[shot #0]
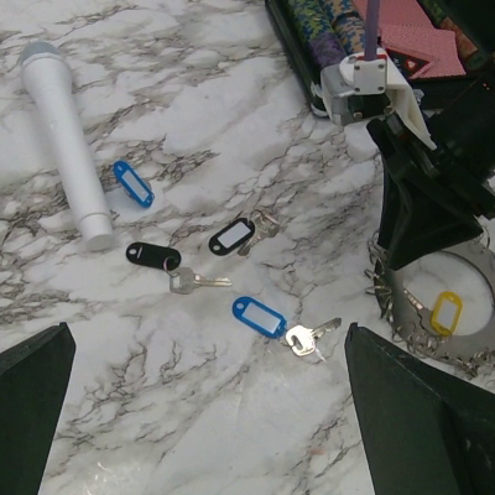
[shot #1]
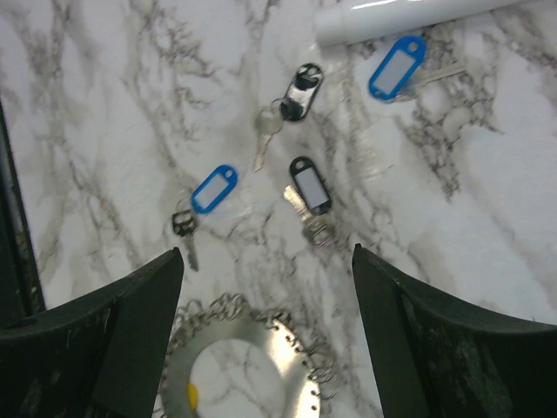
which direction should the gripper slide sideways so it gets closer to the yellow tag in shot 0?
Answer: right
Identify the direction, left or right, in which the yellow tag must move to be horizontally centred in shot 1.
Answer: right
